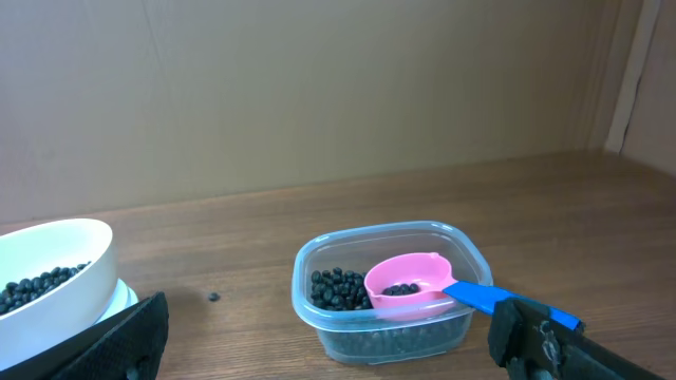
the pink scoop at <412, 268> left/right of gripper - Right.
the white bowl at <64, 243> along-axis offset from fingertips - 24 cm.
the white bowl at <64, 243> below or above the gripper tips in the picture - Above.
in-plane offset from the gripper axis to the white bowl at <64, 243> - 30 cm to the left, 14 cm down.
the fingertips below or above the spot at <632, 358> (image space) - Above.
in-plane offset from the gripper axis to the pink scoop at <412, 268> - 7 cm to the right, 13 cm down.
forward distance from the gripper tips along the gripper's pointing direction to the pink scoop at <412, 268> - 19 cm.
